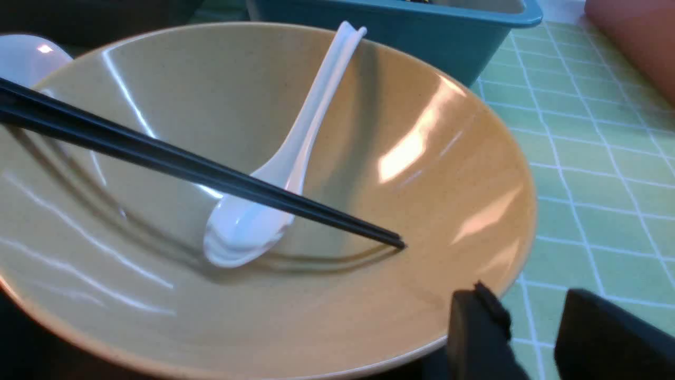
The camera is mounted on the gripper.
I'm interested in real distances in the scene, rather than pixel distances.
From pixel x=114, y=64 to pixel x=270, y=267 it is 14.0 cm.
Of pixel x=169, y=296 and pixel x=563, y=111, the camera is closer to pixel x=169, y=296.
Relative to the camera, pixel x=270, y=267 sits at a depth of 25.6 cm.
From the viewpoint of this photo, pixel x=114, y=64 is 26.2 cm away.
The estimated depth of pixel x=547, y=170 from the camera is 34.6 cm.
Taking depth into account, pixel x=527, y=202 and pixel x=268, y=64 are 17.5 cm apart.
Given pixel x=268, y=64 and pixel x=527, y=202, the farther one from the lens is pixel x=268, y=64.
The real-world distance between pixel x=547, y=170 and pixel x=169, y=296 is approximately 26.7 cm.
